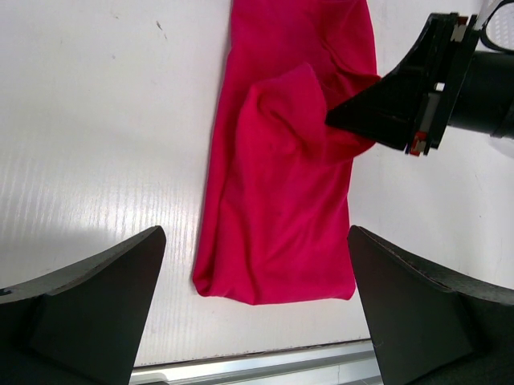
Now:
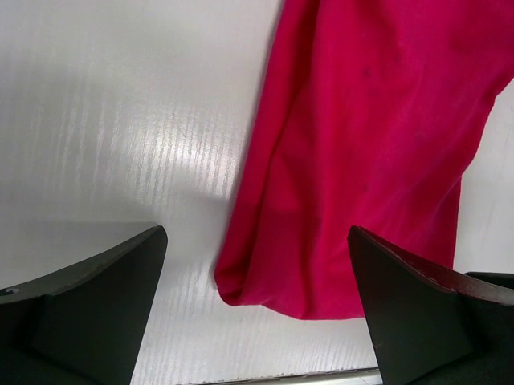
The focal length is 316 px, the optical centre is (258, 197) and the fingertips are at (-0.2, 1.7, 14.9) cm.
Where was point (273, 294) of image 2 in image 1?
[231, 288]
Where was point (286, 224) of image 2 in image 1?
[234, 241]
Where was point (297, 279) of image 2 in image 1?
[245, 276]
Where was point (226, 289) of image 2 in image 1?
[200, 286]
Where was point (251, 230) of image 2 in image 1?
[213, 247]
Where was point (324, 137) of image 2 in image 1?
[249, 186]
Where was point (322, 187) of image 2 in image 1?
[252, 215]
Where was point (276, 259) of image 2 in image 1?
[230, 263]
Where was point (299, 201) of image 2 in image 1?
[240, 226]
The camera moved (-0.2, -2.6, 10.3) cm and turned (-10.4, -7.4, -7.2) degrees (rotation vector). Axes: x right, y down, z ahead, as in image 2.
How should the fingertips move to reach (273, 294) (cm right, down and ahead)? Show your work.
Same point in image 1: (231, 288)
Lens distortion: small
With the camera's turn undone = (231, 288) rotated by (10.4, 7.4, 7.2) degrees = (265, 227)
Shift in y = 227 - 294 = -67 px
Pixels from centre = 227 - 197 = 30 px
Depth = (focal length × move down - pixels from centre × move ahead) / shift = (316 × (-2.6) - 30 × 10.3) / (-67) = (-821.6 - 309) / (-67) = -1130.6 / (-67) = 16.9 cm
Right of the camera = (x - centre x) × depth / focal length = (273 - 258) × 16.9 / 316 = 0.8 cm
Down from the camera = (y - centre y) × depth / focal length = (294 - 197) × 16.9 / 316 = 5.2 cm
From the fingertips = (right, down, depth) - fingertips = (0.8, 5.2, 16.9) - (-0.2, 1.7, 14.9) = (1.0, 3.5, 2.0) cm
Between the fingers? no
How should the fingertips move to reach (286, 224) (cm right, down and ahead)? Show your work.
Same point in image 1: (234, 241)
Lens distortion: small
With the camera's turn undone = (234, 241) rotated by (10.4, 7.4, 7.2) degrees = (273, 183)
Shift in y = 183 - 224 = -41 px
Pixels from centre = 183 - 197 = -14 px
Depth = (focal length × move down - pixels from centre × move ahead) / shift = (316 × (-2.6) - (-14) × 10.3) / (-41) = (-821.6 - (-144.2)) / (-41) = -677.4 / (-41) = 16.5 cm
Right of the camera = (x - centre x) × depth / focal length = (286 - 258) × 16.5 / 316 = 1.5 cm
Down from the camera = (y - centre y) × depth / focal length = (224 - 197) × 16.5 / 316 = 1.4 cm
From the fingertips = (right, down, depth) - fingertips = (1.5, 1.4, 16.5) - (-0.2, 1.7, 14.9) = (1.7, -0.3, 1.6) cm
Between the fingers? maybe
